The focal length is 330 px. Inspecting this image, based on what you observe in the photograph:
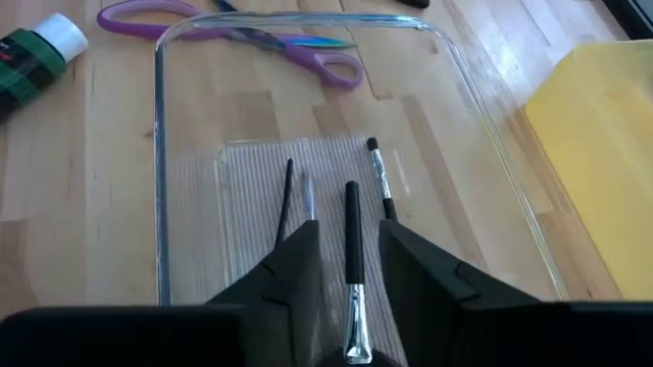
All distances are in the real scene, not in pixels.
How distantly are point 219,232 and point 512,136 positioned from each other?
266mm

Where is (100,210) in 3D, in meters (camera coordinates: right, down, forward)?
(-0.144, 0.019, 0.212)

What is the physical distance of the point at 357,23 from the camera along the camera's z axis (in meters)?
0.32

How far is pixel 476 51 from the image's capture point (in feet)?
1.12

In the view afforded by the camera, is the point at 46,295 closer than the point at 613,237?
Yes

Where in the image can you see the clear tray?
(158, 153)

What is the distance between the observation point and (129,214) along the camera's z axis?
0.21 metres

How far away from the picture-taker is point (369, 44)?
0.32 meters

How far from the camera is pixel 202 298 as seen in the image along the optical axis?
204 mm

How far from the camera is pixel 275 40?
29.0 centimetres

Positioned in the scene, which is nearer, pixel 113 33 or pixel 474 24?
pixel 113 33

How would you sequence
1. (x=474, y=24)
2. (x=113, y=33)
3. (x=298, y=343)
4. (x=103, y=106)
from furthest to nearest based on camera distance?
1. (x=474, y=24)
2. (x=113, y=33)
3. (x=103, y=106)
4. (x=298, y=343)

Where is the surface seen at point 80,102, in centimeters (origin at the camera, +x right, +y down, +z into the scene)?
(-17.6, -5.7, 23.8)

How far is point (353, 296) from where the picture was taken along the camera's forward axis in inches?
8.34

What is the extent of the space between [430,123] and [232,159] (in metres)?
0.17

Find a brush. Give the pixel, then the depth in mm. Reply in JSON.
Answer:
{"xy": [352, 266], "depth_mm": 219}

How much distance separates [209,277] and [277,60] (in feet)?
0.60

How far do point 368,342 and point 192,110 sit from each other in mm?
204

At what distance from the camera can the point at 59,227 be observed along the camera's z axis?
20.4 centimetres
